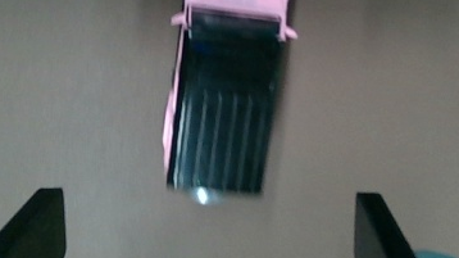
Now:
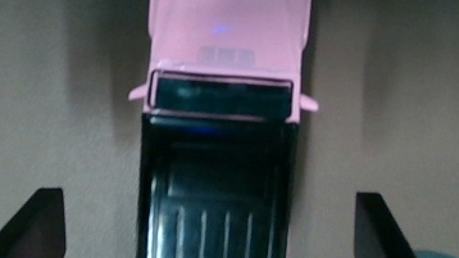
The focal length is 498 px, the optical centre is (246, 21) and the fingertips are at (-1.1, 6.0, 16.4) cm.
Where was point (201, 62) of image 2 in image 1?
[221, 1]
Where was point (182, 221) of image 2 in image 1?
[205, 100]
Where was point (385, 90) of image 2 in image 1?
[343, 33]
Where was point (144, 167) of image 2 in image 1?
[182, 64]
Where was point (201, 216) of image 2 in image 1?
[218, 96]
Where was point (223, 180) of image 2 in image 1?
[235, 73]
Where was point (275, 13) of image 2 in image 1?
out of view
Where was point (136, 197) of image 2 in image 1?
[175, 83]
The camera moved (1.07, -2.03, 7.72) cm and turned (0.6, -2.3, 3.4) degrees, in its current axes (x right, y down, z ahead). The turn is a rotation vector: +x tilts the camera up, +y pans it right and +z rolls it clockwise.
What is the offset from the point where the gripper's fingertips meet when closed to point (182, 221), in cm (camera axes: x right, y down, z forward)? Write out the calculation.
Match in image 1: (205, 100)
Lens distortion: small
Without the rotation = (205, 100) rotated by (-0.6, 2.3, -3.4) degrees = (230, 107)
Parallax in y = 107 - 221 = -114 px
Pixels from centre = 107 - 21 = 86 px
Depth = (focal length * move down - pixels from centre * move ahead) / parallax = (498 * (-2.03) - 86 * 7.72) / (-114) = (-1010.94 - 663.92) / (-114) = -1674.86 / (-114) = 14.7 cm
Right of the camera = (x - centre x) * depth / focal length = (182 - 246) * 14.7 / 498 = -1.9 cm
Down from the camera = (y - centre y) * depth / focal length = (221 - 21) * 14.7 / 498 = 5.9 cm
From the fingertips = (right, down, depth) - fingertips = (-1.9, 5.9, 14.7) - (-1.1, 6.0, 16.4) = (-0.8, -0.1, -1.7) cm
If I closed now, would that point be between the fingertips? yes
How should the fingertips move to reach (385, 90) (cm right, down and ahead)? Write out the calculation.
Match in image 1: (343, 33)
Lens distortion: small
Without the rotation = (343, 33) rotated by (-0.6, 2.3, -3.4) degrees = (365, 32)
Parallax in y = 32 - 90 = -58 px
Pixels from centre = 32 - 21 = 11 px
Depth = (focal length * move down - pixels from centre * move ahead) / parallax = (498 * (-2.03) - 11 * 7.72) / (-58) = (-1010.94 - 84.92) / (-58) = -1095.86 / (-58) = 18.9 cm
Right of the camera = (x - centre x) * depth / focal length = (385 - 246) * 18.9 / 498 = 5.3 cm
Down from the camera = (y - centre y) * depth / focal length = (90 - 21) * 18.9 / 498 = 2.6 cm
From the fingertips = (right, down, depth) - fingertips = (5.3, 2.6, 18.9) - (-1.1, 6.0, 16.4) = (6.4, -3.4, 2.5) cm
If I closed now, would that point be between the fingertips? no
